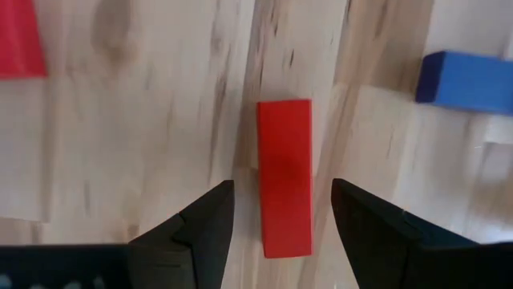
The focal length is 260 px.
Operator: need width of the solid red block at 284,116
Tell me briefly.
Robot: Somewhere near 24 millimeters.
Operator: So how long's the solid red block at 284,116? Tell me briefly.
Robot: Around 74 millimeters long.
